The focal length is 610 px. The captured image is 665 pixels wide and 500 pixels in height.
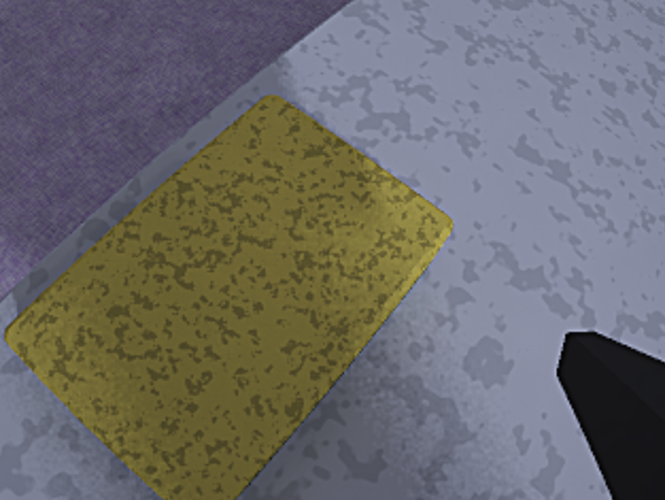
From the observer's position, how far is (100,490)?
0.144 meters

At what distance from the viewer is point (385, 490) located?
157 mm

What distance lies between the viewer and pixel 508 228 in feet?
0.667

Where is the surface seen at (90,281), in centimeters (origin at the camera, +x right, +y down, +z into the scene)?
(-6.0, 0.8, 14.3)

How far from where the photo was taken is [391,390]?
171 millimetres

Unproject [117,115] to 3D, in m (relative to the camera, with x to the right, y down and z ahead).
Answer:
(-0.441, -0.277, 1.182)

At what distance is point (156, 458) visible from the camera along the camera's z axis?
5.00 inches

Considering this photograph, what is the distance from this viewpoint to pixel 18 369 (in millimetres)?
155

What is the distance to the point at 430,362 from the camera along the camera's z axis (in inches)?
6.95

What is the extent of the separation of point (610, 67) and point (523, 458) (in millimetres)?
186

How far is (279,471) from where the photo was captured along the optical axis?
0.510 feet
